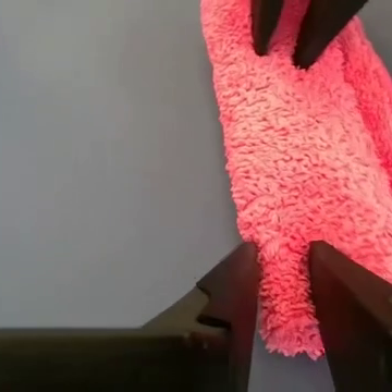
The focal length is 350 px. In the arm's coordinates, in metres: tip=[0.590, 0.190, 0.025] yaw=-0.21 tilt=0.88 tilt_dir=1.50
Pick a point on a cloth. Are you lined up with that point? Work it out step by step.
Cloth: pixel (278, 292)
Where the gripper would land if lowered vertically: (282, 257)
Error right in the image ≈ -0.002 m
Error up in the image ≈ -0.011 m
Image right, in the arm's axes = (cos(yaw), sin(yaw)) = (cos(-0.21), sin(-0.21)) = (0.978, -0.208)
Image up, in the arm's axes = (-sin(yaw), cos(yaw)) = (0.208, 0.978)
Move = error right × image right + error up × image up = -0.002 × (0.978, -0.208) + (-0.011) × (0.208, 0.978) = (-0.004, -0.010) m
Goal = tip + move = (0.590, 0.190) + (-0.004, -0.010) = (0.586, 0.180) m
Distance to move = √((-0.004)² + (-0.010)²) = 0.011 m
Lined up (within 0.02 m)? 0.011 < 0.02, so yes
